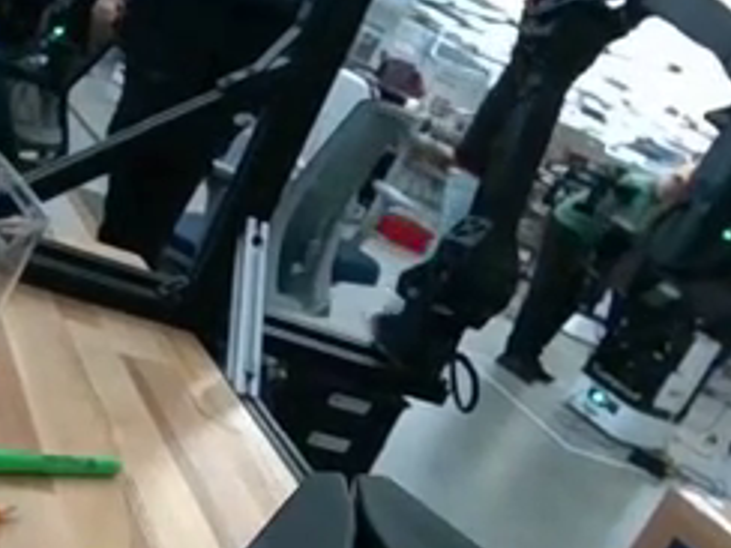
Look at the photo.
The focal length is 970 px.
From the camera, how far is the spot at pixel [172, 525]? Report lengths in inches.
I'd estimate 19.9 in.
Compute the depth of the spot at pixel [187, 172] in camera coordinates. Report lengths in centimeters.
I'd say 83.0 cm.
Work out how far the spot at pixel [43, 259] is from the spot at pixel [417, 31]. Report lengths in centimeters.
Straight line: 411.7 cm.
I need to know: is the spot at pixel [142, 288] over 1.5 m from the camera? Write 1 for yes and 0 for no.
0
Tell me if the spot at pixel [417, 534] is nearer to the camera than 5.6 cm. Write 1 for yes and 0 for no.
0
